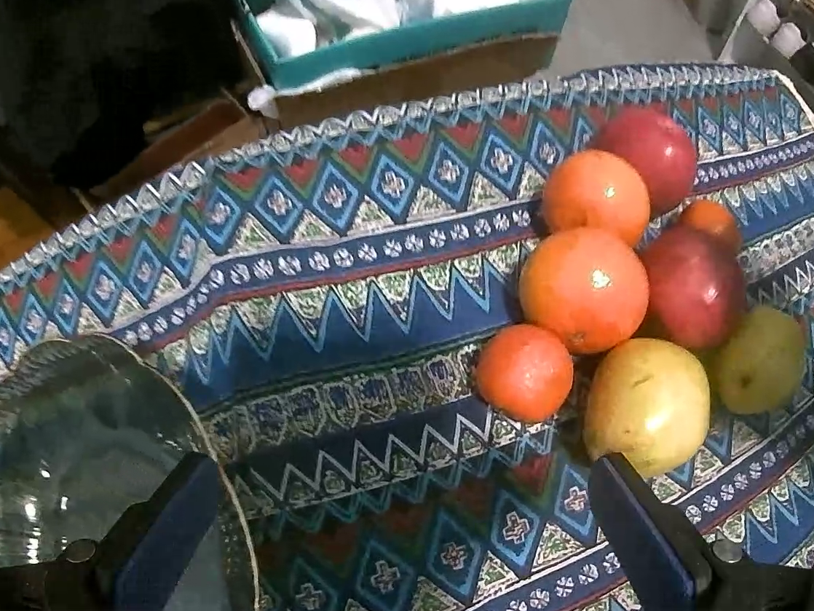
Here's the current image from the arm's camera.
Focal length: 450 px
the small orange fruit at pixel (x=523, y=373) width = 45 mm.
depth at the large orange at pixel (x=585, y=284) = 191 mm.
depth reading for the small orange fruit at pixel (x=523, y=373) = 191 mm.
